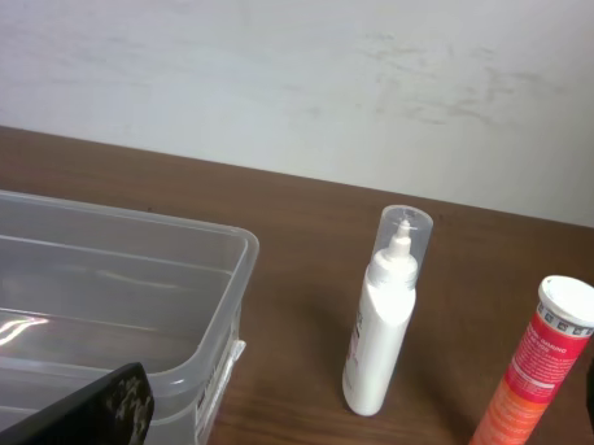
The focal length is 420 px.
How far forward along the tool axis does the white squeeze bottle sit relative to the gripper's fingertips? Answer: 13.0 centimetres.
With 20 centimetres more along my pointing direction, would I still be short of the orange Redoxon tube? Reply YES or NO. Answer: NO.
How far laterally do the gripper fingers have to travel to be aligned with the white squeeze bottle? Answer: 2.0 centimetres to the right.
